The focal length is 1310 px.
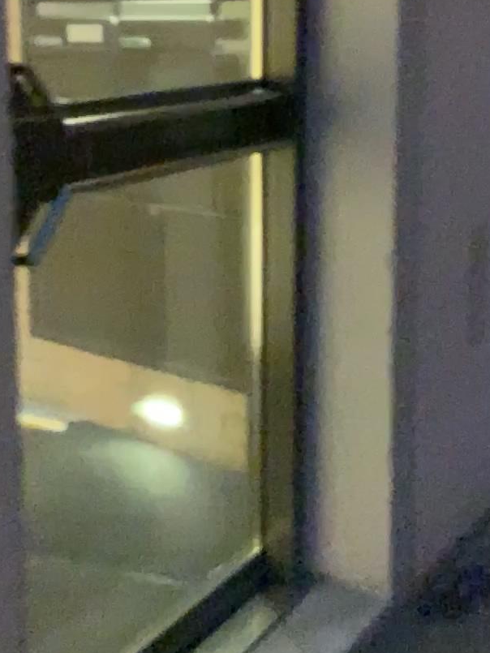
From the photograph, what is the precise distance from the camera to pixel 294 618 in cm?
284

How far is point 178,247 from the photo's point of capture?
9.93 ft

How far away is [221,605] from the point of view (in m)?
2.82

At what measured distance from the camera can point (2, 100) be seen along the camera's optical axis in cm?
162

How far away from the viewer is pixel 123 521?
342cm

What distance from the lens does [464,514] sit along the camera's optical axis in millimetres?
3385

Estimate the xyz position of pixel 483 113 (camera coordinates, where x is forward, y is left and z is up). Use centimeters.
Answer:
(311, -57, 51)

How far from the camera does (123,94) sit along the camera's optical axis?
2344 millimetres

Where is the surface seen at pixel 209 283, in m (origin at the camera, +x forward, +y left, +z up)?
(3.00, 0.08, 0.10)

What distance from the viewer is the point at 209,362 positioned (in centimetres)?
306

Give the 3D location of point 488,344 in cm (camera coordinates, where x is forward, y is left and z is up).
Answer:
(336, -62, -4)

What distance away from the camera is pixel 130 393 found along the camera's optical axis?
4.05 m
